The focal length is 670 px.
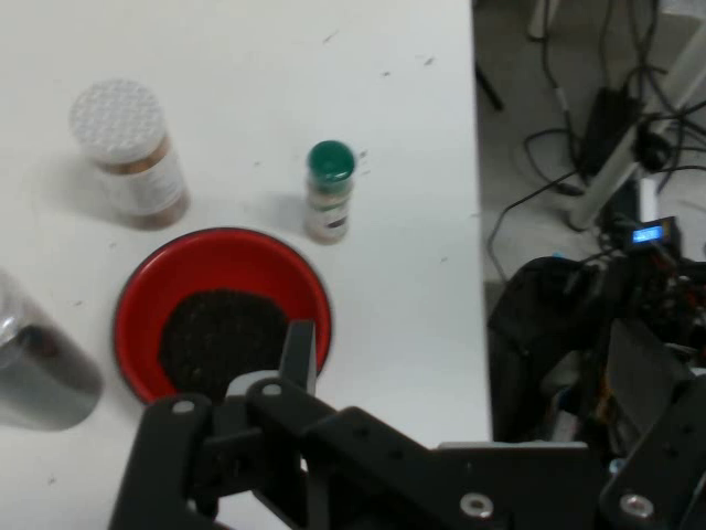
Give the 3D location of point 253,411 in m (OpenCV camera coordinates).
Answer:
(-0.020, 0.029, 0.134)

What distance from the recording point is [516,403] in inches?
37.14

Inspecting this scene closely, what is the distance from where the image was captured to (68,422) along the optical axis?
1.576 feet

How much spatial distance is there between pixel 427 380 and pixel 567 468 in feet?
1.379

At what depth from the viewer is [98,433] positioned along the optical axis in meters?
0.493

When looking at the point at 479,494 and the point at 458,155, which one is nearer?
the point at 479,494

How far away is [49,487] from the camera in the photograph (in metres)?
0.476

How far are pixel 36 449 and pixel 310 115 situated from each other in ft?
1.191

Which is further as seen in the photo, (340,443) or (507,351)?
(507,351)

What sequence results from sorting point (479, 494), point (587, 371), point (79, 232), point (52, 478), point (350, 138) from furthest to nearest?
point (587, 371) → point (350, 138) → point (79, 232) → point (52, 478) → point (479, 494)

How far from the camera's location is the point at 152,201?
1.720 feet

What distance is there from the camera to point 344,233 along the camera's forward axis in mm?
574

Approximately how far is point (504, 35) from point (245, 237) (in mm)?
1076

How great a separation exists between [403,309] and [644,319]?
0.395m

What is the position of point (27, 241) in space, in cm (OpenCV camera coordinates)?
(-26.9, -1.9, 55.4)

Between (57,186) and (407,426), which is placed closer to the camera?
(407,426)

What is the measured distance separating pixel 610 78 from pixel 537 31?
0.175m

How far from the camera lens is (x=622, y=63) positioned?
1.378m

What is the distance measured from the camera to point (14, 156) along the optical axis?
58.9cm

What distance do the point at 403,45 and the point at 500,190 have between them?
61.4cm

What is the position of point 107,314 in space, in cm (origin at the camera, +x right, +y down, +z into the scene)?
(-19.5, 4.0, 53.2)

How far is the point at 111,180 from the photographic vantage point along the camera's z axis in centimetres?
49.3

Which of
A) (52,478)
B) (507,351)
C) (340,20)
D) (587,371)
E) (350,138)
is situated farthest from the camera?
(507,351)
